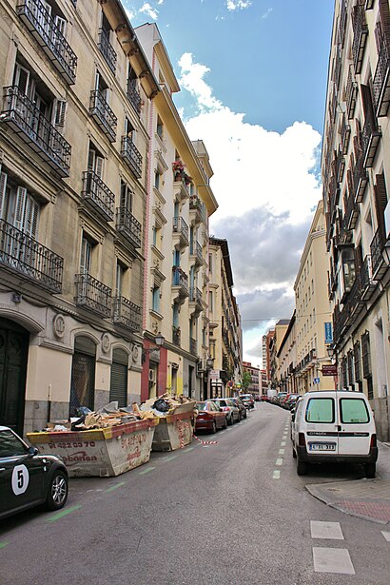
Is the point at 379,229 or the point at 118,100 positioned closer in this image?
the point at 379,229

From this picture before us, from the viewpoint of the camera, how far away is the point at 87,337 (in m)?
17.1

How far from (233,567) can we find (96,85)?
58.9ft

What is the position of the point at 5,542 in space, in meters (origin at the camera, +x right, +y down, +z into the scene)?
(-2.25, 2.97, 5.88)

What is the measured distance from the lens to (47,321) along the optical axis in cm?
1431

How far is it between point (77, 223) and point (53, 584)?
44.1ft

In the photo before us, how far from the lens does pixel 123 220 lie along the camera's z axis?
20516mm

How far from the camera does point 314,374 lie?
52500mm

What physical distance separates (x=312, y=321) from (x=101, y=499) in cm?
4773

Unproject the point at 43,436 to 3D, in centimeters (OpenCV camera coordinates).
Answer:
(-298, 282, 973)

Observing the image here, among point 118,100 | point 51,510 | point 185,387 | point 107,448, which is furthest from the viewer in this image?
point 185,387

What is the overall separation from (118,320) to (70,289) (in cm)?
368

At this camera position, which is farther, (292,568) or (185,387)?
(185,387)

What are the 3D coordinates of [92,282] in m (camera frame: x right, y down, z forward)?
(-3.58, -0.37, 17.36)

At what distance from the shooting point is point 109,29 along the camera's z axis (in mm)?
21031

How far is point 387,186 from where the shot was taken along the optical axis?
14.7 metres

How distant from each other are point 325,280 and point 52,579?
4807cm

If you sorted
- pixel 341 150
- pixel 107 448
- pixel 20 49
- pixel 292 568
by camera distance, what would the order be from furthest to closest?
pixel 341 150 > pixel 20 49 > pixel 107 448 > pixel 292 568

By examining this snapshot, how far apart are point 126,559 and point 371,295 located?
47.6ft

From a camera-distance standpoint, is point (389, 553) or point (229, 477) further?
point (229, 477)

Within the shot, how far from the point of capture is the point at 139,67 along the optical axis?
24141 mm

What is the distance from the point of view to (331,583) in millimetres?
4535

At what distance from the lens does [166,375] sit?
2770 cm
